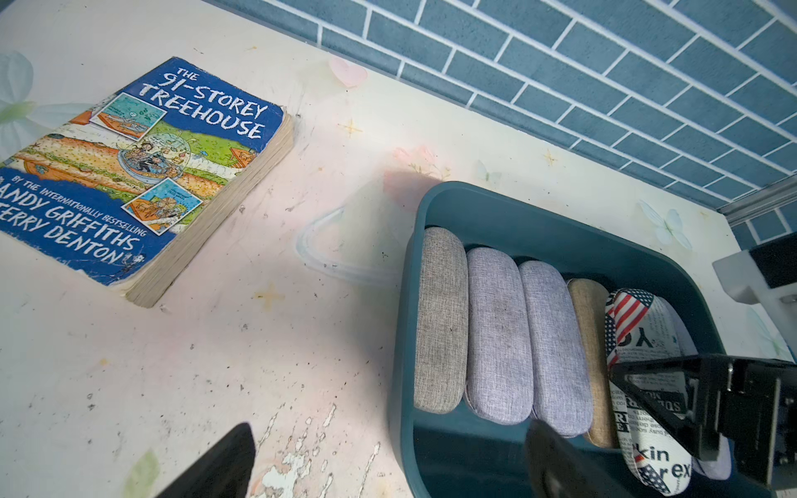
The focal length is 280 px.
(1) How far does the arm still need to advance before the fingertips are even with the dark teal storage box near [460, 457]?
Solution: Roughly 8.0 cm.
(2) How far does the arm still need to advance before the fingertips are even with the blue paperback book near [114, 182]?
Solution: Roughly 15.0 cm.
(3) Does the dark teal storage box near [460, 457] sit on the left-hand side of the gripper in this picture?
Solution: nope
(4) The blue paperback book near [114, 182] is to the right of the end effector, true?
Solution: nope
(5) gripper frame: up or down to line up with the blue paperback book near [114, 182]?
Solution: Up.
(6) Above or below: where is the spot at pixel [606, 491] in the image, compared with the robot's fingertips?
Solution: Below.
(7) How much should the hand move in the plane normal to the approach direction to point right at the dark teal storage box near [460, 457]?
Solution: 6.0 cm right, 15.8 cm down.
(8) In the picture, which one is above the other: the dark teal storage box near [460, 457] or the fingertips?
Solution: The fingertips.
